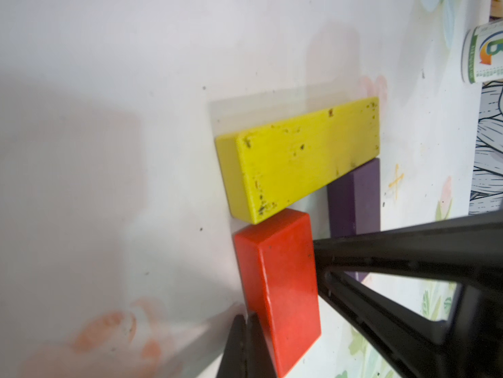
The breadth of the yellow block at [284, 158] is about 2.7 centimetres.
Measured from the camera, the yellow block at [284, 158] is 8.0 centimetres away.
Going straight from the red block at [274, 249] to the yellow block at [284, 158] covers 3.1 centimetres.
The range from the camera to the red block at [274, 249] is 8.3 centimetres.
